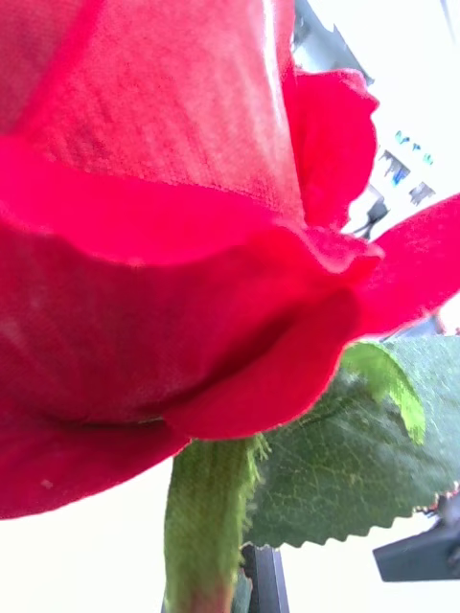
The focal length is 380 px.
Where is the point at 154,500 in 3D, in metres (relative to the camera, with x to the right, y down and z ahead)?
(-0.098, 0.261, 0.502)

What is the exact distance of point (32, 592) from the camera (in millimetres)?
353

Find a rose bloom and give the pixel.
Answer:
[172,239]

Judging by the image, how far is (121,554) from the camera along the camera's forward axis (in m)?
0.428

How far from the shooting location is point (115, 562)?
418mm

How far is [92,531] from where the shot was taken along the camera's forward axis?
16.72 inches

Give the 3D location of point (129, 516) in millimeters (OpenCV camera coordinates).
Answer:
(-122, 262, 464)

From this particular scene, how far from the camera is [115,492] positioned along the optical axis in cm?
47.3

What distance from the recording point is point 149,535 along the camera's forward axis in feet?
1.524

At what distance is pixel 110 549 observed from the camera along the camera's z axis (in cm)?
42.5

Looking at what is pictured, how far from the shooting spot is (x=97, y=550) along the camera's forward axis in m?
0.414
